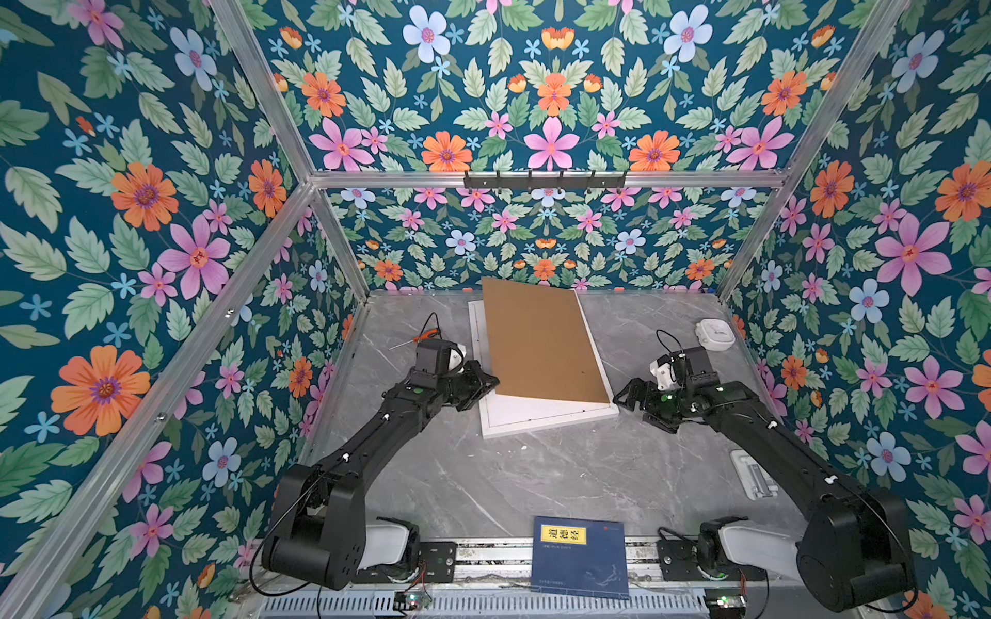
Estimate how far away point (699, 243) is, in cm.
112.4
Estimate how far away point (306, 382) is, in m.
0.971
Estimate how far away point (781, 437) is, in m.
0.513
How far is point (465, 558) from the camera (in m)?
0.759
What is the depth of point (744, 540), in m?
0.593
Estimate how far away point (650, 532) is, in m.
0.792
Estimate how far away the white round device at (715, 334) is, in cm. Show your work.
Edges: (695, 334), (735, 334)
Actual span ≈ 11.7 cm
Span in the image = 735 - 695 = 40 px
Focal length ≈ 380 px
Depth = focal length · actual span / span in the image = 380 · 11.7 / 40 = 111.2 cm
